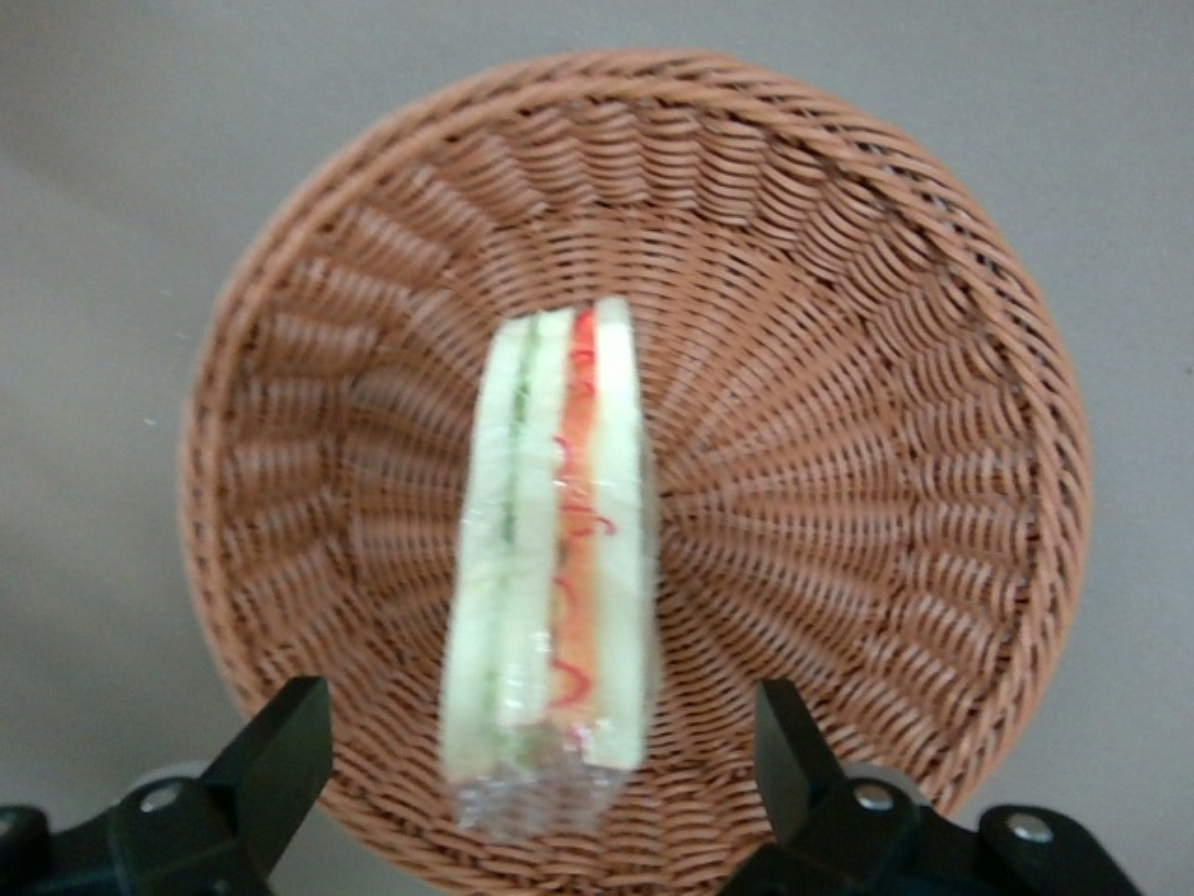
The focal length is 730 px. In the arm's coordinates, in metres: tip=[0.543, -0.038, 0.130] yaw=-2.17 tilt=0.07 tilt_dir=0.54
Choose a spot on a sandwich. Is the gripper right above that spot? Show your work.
Sandwich: pixel (555, 560)
Spot straight below the gripper: (553, 672)
Gap right in the picture ≈ -0.002 m
Gap up in the picture ≈ 0.022 m
Picture right, in the arm's axes = (cos(yaw), sin(yaw)) = (cos(-2.17), sin(-2.17)) = (-0.564, -0.826)
Picture up, in the arm's axes = (-sin(yaw), cos(yaw)) = (0.826, -0.564)
Move = gap right × picture right + gap up × picture up = -0.002 × (-0.564, -0.826) + 0.022 × (0.826, -0.564) = (0.019, -0.011) m
Goal = tip + move = (0.543, -0.038) + (0.019, -0.011) = (0.562, -0.049) m
Length of the move = √(0.019² + (-0.011)²) = 0.022 m
Lined up (within 0.02 m)? 0.022 ≥ 0.02, so no
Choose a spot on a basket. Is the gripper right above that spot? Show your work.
Basket: pixel (875, 469)
Spot straight below the gripper: (553, 672)
Gap right in the picture ≈ 0.106 m
Gap up in the picture ≈ 0.033 m
Picture right, in the arm's axes = (cos(yaw), sin(yaw)) = (cos(-2.17), sin(-2.17)) = (-0.564, -0.826)
Picture up, in the arm's axes = (-sin(yaw), cos(yaw)) = (0.826, -0.564)
Move = gap right × picture right + gap up × picture up = 0.106 × (-0.564, -0.826) + 0.033 × (0.826, -0.564) = (-0.033, -0.106) m
Goal = tip + move = (0.543, -0.038) + (-0.033, -0.106) = (0.510, -0.144) m
Length of the move = √((-0.033)² + (-0.106)²) = 0.111 m
Lined up (within 0.02 m)? 0.111 ≥ 0.02, so no
